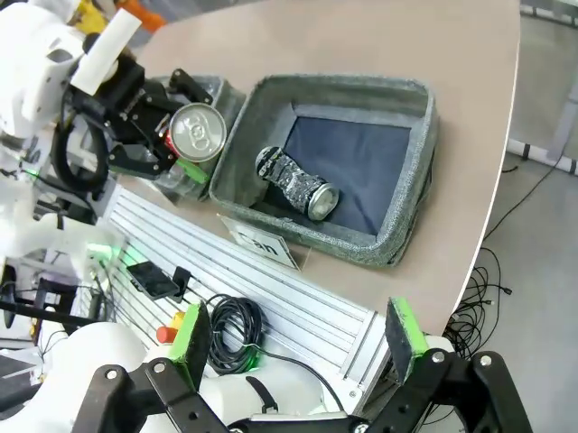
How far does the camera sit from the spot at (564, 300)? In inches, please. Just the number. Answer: 34.2
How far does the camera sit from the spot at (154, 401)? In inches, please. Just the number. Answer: 3.5
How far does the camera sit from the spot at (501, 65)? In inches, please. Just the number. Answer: 14.9
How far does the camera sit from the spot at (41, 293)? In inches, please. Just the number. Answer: 69.5
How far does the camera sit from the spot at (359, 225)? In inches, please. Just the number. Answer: 16.7
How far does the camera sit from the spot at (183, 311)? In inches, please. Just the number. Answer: 29.0
